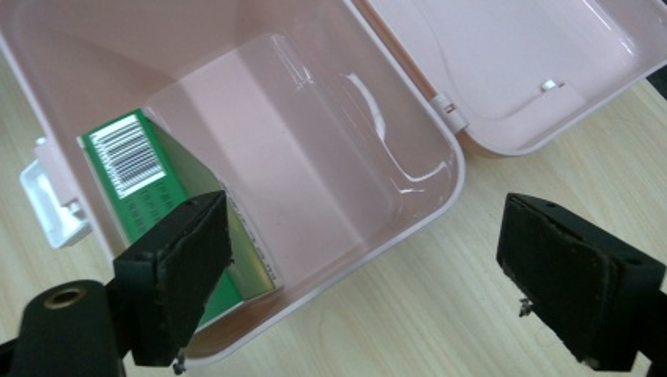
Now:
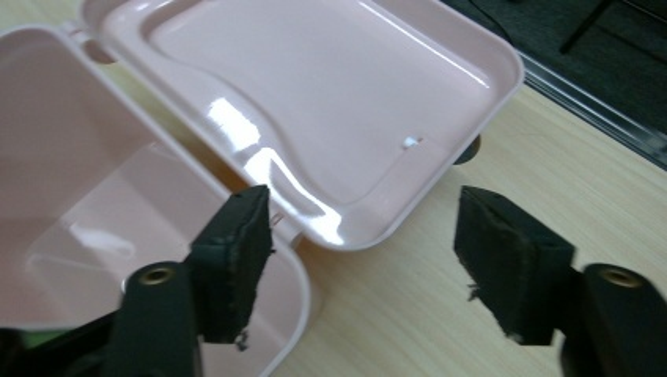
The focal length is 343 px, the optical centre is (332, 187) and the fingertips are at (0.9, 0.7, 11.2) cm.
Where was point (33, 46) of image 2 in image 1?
out of view
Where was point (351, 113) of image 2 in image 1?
[500, 46]
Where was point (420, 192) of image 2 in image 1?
[557, 129]
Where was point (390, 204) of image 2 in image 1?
[523, 133]
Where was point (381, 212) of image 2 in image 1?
[516, 134]
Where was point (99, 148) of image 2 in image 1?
[233, 23]
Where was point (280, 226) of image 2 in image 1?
[454, 115]
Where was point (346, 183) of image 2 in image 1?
[486, 103]
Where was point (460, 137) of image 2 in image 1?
[598, 92]
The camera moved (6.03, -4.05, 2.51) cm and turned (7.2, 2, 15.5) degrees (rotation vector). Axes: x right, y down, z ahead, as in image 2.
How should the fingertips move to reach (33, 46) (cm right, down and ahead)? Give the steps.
Same point in image 1: out of view, so can't triangulate
Estimated depth ≈ 18.1 cm
Right of the camera ≈ -15.9 cm
Down from the camera ≈ -7.6 cm
From the fingertips = (right, down, depth) - fingertips = (-15.9, -7.6, 18.1) - (0.9, 0.7, 11.2) = (-16.8, -8.3, 6.9) cm
Between the fingers? no
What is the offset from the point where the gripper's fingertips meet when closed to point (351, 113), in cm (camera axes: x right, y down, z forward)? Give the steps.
Same point in image 1: (500, 46)
Lens distortion: small
With the camera's turn undone = (500, 46) rotated by (-7.2, -2, -15.5) degrees = (443, 60)
Disparity in x = 443 - 351 = 92 px
Pixels from centre = 443 - 332 = 111 px
Depth = (focal length · move right - pixels from centre · move ahead) / disparity = (343 · 6.03 - 111 · 2.51) / 92 = (2068.29 - 278.61) / 92 = 1789.68 / 92 = 19.5 cm
Right of the camera = (x - centre x) · depth / focal length = (351 - 332) · 19.5 / 343 = 1.1 cm
Down from the camera = (y - centre y) · depth / focal length = (113 - 187) · 19.5 / 343 = -4.2 cm
From the fingertips = (right, down, depth) - fingertips = (1.1, -4.2, 19.5) - (0.9, 0.7, 11.2) = (0.2, -4.9, 8.3) cm
Between the fingers? no
